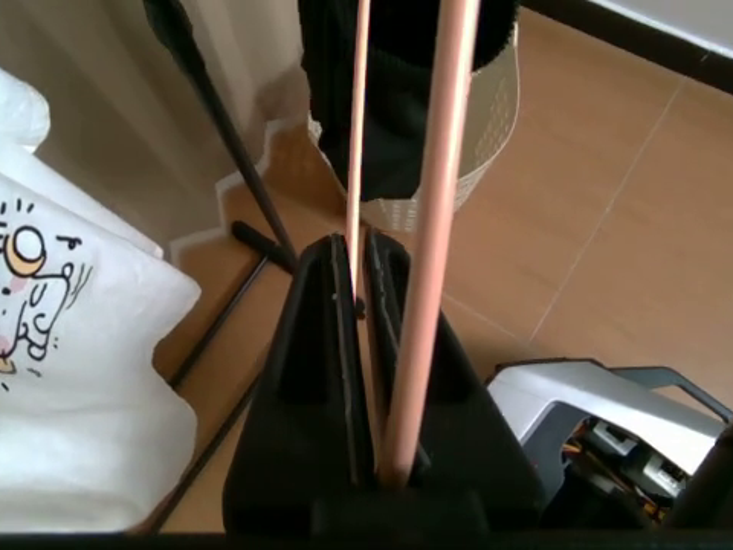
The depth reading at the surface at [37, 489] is 390 millimeters.
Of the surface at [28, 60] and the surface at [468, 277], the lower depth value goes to the surface at [28, 60].
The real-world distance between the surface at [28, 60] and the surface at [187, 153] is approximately 459 millimeters.
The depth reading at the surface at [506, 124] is 1040 millimeters.
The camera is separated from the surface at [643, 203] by 1260 millimeters.
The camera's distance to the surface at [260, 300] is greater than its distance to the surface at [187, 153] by 160 millimeters.
